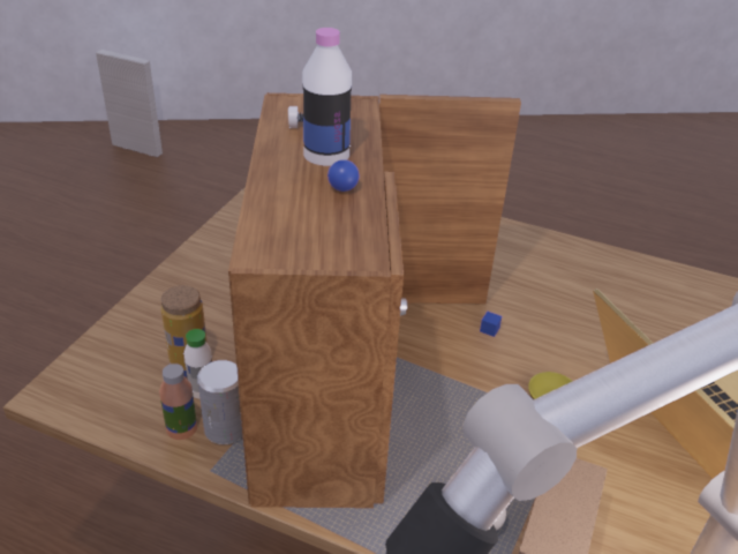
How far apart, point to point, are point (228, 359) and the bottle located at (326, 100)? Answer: My estimate is 54 cm.
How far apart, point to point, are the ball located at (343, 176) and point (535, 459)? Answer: My estimate is 50 cm.
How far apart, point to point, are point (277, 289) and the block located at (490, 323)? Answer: My estimate is 63 cm.
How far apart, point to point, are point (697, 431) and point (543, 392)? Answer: My estimate is 26 cm.
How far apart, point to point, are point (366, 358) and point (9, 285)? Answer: My estimate is 201 cm.
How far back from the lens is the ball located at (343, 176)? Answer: Roughly 96 cm from the viewpoint.
